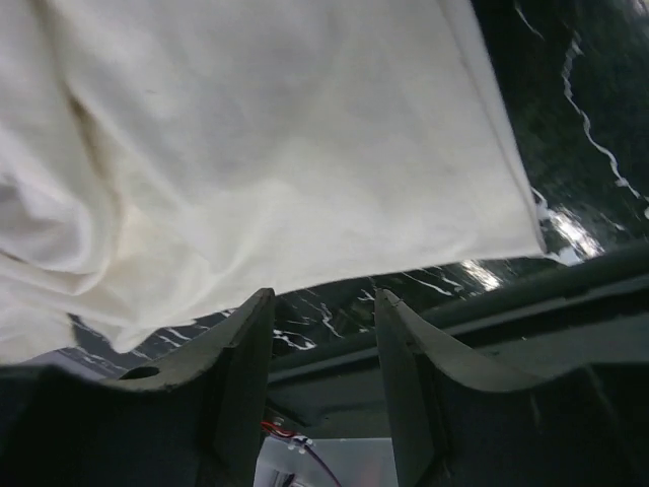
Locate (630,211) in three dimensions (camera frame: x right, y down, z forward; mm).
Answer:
(114, -14, 148)

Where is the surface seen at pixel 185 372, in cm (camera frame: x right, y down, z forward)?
(-2.7, 2.4, 7.5)

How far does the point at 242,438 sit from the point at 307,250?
0.136m

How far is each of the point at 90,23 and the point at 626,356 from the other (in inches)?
11.46

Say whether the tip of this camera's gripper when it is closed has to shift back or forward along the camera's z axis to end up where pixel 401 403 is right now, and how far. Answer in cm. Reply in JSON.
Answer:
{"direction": "back", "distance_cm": 4.6}

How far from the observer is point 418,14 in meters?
0.121

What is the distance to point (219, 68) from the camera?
0.503ft

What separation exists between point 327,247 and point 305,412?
303 millimetres

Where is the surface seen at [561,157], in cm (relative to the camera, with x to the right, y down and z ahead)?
(8.3, -3.2, 14.1)

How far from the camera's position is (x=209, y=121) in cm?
16.1

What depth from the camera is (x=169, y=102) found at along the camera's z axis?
15.7 cm

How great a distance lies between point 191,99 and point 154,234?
115 mm

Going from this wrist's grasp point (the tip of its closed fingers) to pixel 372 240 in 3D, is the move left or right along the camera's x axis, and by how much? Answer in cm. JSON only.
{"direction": "right", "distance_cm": 2.4}

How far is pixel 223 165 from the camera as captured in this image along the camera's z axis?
17.0cm

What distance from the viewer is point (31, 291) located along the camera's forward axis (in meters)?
0.326

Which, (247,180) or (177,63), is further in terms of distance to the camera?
(247,180)

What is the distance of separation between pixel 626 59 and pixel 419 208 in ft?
0.287

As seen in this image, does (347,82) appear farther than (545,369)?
No

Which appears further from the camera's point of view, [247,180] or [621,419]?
[247,180]

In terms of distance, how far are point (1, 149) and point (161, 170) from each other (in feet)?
0.189

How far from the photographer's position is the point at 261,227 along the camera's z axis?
22.3 centimetres

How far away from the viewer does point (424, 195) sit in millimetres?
173

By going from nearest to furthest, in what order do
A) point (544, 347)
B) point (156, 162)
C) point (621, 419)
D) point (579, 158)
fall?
point (621, 419) → point (579, 158) → point (156, 162) → point (544, 347)

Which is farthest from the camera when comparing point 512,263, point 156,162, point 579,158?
point 512,263

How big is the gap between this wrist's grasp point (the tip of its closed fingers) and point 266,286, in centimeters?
12.2

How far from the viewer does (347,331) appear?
0.286m

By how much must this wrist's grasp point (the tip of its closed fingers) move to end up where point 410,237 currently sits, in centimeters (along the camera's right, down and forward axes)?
(4.2, -2.4, 4.5)
